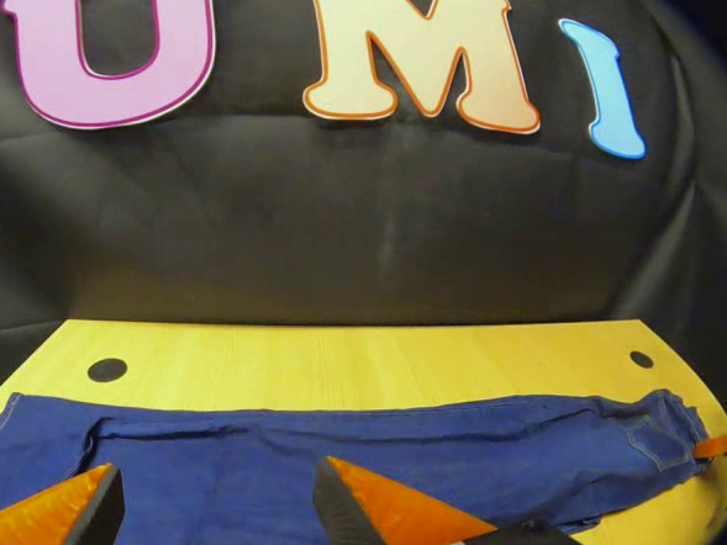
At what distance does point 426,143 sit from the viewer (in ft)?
1.574

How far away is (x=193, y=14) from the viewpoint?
0.345 m

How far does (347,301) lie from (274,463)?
0.986 feet

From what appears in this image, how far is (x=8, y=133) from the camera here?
35.2 centimetres

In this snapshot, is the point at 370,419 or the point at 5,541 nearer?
the point at 5,541

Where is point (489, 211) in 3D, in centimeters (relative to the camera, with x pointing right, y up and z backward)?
(18.4, 9.7, -53.8)

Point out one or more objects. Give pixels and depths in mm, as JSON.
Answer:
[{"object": "wooden table", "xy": [361, 349], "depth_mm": 557}]

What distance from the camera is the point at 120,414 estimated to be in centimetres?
34.5

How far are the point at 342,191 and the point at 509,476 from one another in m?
0.421

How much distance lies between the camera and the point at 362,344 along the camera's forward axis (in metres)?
0.571

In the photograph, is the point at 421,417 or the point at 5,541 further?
the point at 421,417

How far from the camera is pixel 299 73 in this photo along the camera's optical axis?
410 mm

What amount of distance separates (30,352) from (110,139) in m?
0.461

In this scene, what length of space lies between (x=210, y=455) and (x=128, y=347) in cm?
26.6

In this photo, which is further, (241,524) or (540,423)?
(540,423)

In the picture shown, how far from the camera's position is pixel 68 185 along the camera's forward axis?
1.361 ft

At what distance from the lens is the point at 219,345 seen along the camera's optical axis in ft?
1.717

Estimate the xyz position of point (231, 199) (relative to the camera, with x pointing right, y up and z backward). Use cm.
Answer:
(-16.2, 10.9, -47.5)
